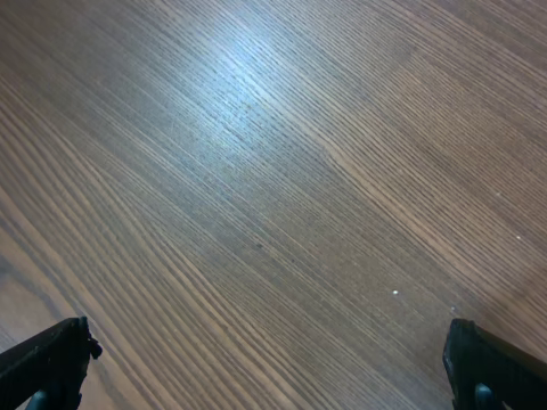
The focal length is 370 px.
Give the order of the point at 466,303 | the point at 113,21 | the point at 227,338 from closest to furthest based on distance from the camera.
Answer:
the point at 466,303
the point at 227,338
the point at 113,21

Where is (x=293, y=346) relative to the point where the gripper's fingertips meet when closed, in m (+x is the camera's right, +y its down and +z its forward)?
(0.016, 0.068, 0.169)

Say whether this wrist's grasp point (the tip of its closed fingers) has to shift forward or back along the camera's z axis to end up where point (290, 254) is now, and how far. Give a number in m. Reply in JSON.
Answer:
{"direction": "forward", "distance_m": 0.172}

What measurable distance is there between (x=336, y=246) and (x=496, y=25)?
18.8 cm

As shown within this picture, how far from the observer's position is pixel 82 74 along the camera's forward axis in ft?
0.973

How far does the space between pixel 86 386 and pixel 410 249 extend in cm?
26.9

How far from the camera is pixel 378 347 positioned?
0.841 feet

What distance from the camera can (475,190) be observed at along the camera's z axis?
0.251 meters

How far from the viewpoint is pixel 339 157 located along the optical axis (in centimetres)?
26.5

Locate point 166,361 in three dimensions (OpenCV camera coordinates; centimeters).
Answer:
(-8.1, 11.8, 27.8)

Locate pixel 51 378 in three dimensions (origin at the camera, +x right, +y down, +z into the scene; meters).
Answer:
(-0.048, 0.038, 0.080)

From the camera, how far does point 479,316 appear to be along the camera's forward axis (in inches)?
9.76

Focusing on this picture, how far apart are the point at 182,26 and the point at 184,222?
0.152 m

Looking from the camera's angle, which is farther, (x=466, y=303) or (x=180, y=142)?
(x=180, y=142)

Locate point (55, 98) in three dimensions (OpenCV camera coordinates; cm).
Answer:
(-17.9, -8.7, 29.9)

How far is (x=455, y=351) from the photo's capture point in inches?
3.57

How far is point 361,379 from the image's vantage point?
25.7 cm

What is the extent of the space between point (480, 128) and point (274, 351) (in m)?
0.212

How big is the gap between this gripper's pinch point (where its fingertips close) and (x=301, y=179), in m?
0.182

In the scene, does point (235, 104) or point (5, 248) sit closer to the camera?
point (235, 104)

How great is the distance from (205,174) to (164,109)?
0.061 metres

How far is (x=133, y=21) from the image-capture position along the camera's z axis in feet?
0.959

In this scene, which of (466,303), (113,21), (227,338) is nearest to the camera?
(466,303)

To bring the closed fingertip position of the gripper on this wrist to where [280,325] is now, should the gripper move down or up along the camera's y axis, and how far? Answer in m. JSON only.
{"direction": "down", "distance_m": 0.053}

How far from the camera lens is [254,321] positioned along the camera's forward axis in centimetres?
26.9

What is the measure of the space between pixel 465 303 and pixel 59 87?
34.9 cm
